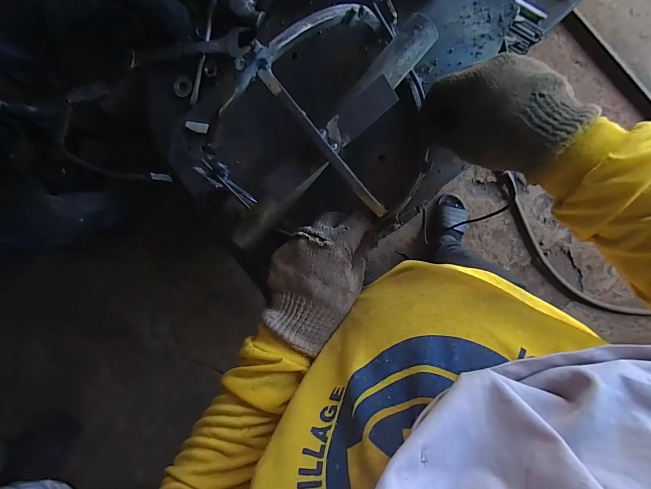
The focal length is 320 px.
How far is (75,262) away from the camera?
1.342 m

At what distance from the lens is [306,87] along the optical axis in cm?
39.6

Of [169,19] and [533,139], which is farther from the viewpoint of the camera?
[169,19]

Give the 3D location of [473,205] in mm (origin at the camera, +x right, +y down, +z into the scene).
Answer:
(527, -139, 1140)

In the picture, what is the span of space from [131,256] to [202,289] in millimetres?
321

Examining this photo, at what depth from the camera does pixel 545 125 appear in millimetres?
241

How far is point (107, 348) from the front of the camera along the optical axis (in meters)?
1.424

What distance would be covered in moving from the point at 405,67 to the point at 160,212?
1.259 m

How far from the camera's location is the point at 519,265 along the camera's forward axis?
1139 mm

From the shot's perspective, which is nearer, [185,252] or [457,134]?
[457,134]

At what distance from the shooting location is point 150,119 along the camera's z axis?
1.451ft

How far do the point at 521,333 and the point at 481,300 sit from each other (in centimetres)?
3.7

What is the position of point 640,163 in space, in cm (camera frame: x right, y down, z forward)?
(20.7, -5.3, 21.0)

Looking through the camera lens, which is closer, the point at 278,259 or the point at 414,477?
the point at 414,477

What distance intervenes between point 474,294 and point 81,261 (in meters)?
1.559

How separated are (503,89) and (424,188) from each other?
5.33 inches

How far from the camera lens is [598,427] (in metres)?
0.154

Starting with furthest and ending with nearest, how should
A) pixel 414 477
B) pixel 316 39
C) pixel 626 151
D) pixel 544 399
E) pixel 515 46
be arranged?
pixel 515 46 → pixel 316 39 → pixel 626 151 → pixel 544 399 → pixel 414 477

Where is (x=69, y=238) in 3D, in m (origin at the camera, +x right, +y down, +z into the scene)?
(-0.991, -0.023, 1.242)

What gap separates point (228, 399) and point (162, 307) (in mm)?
1326

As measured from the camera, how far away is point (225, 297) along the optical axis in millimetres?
1483

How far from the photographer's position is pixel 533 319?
0.243 metres

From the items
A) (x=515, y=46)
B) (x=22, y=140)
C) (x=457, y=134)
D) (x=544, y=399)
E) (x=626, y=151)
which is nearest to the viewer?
(x=544, y=399)
